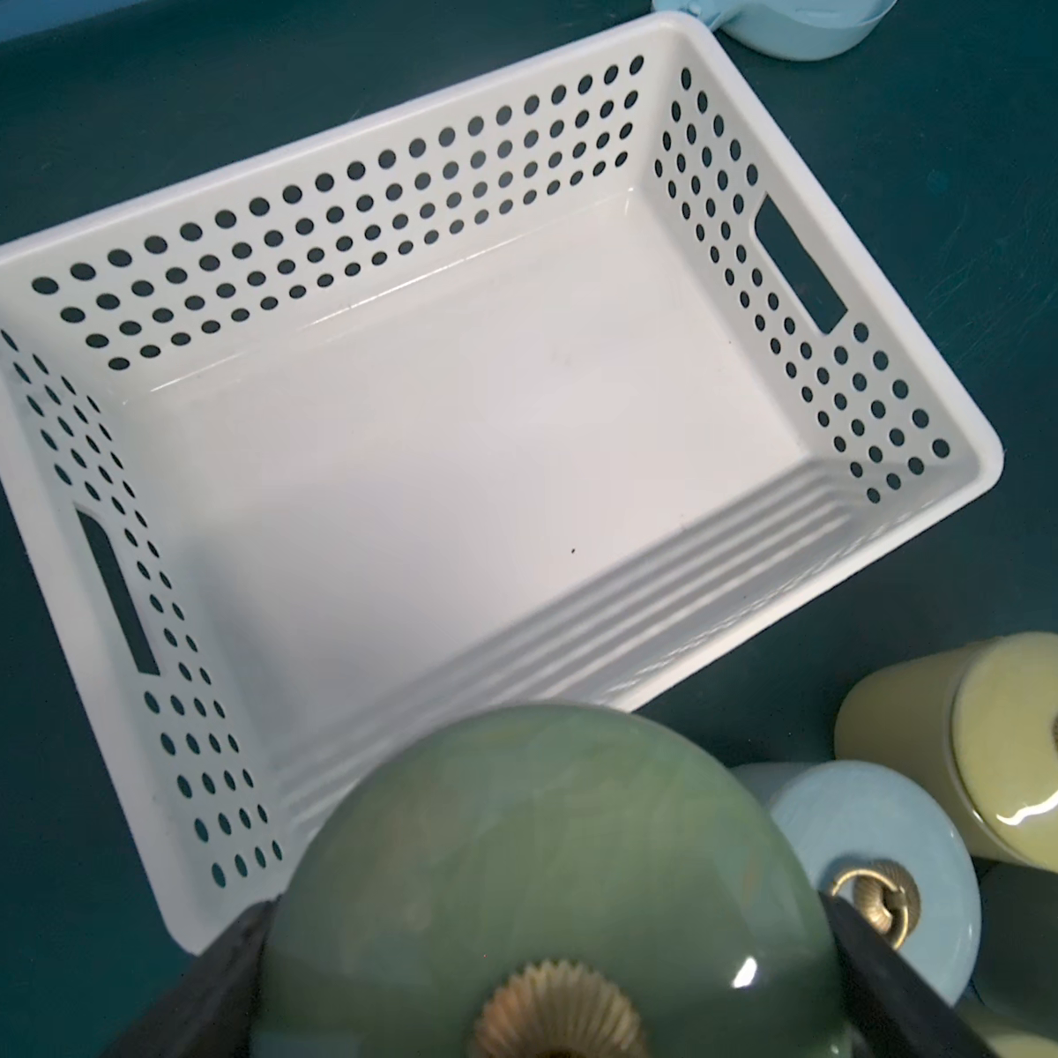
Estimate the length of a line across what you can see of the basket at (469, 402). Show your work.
Physical size ≈ 33.2 cm
Opposite edges: (53, 621), (824, 194)
Size in pixels = √((824 − 53)² + (621 − 194)²) = 881 px
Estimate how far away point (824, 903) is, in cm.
8.6
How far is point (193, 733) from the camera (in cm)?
21.4
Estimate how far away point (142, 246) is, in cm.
23.9
